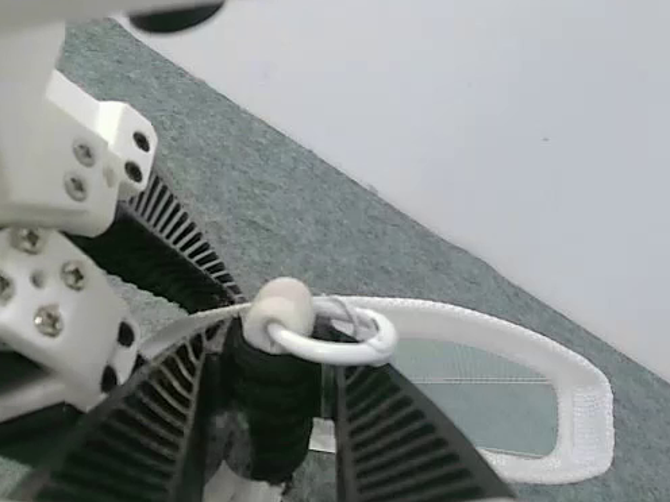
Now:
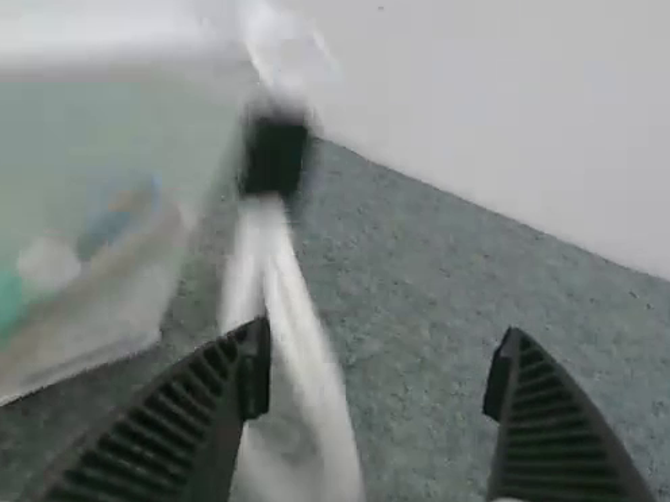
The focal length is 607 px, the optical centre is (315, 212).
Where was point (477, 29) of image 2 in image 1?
[639, 172]
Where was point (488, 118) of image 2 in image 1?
[637, 260]
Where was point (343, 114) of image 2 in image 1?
[489, 228]
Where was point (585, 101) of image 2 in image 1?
out of view
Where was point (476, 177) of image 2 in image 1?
[615, 317]
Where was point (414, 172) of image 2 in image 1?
[550, 298]
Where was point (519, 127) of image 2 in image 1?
out of view
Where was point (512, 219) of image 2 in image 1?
[649, 369]
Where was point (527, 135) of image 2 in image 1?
out of view
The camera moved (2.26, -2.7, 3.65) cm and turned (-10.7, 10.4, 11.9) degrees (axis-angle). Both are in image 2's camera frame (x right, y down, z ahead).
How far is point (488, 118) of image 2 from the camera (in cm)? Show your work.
Same point in image 1: (637, 260)
Lens distortion: small
Corrected for the turn = (637, 260) rotated by (10.7, -10.4, -11.9) degrees = (502, 95)
Shift in y = 95 - 118 = -23 px
Pixels from centre = 95 - 212 = -117 px
Depth = (focal length * move down - pixels from centre * move ahead) / shift = (607 * (-2.7) - (-117) * 3.65) / (-23) = (-1638.9 - (-427.05)) / (-23) = -1211.85 / (-23) = 52.7 cm
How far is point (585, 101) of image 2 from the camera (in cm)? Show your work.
Same point in image 1: out of view, so can't triangulate
Estimated depth: about 51.2 cm
